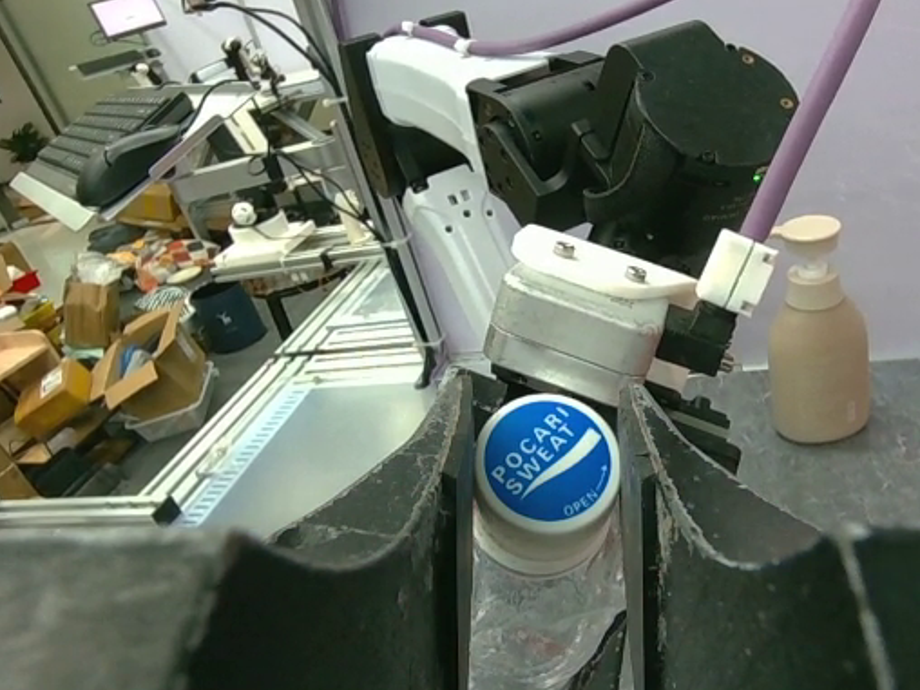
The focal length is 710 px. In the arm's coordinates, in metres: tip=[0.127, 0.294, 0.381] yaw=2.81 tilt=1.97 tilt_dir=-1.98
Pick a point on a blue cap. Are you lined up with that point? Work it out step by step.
Blue cap: at (547, 460)
Where the gripper would land, going straight down: below the image
Error right in the image: about 0.000 m
Error up in the image: about -0.025 m, after correcting for the viewing angle (in raw pixels, the point is above the landing spot)
Image right, in the arm's axes = (cos(yaw), sin(yaw)) = (cos(2.81), sin(2.81)) = (-0.946, 0.326)
Image up, in the arm's axes = (-sin(yaw), cos(yaw)) = (-0.326, -0.946)
Move = error right * image right + error up * image up = 0.000 * (-0.946, 0.326) + (-0.025) * (-0.326, -0.946) = (0.008, 0.024) m
Goal = tip + move = (0.127, 0.294) + (0.008, 0.024) = (0.135, 0.318) m
Distance to move = sqrt(0.008^2 + 0.024^2) = 0.025 m
Lined up (within 0.02 m)? 0.025 >= 0.02, so no
